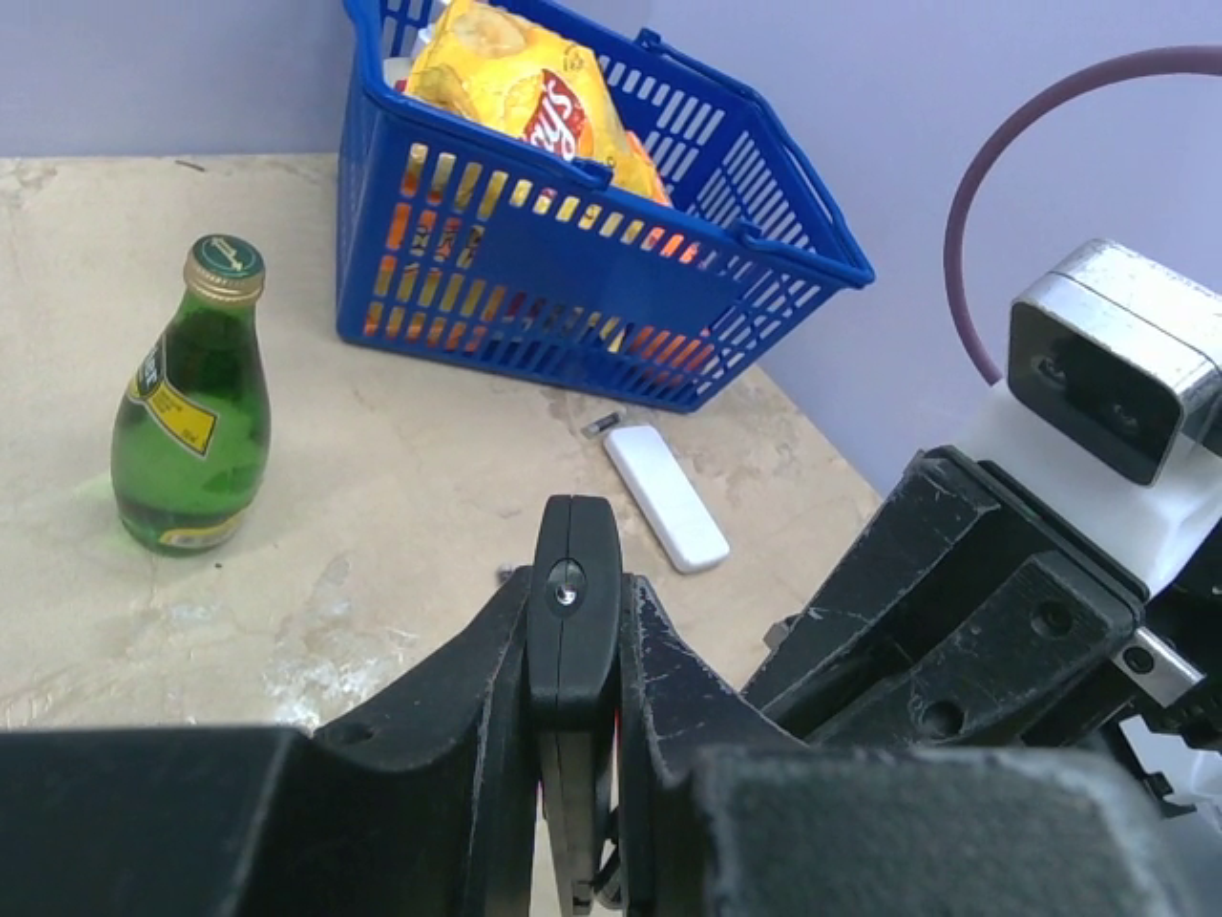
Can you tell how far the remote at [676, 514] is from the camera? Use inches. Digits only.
23.1
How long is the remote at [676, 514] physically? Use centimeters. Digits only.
13.4
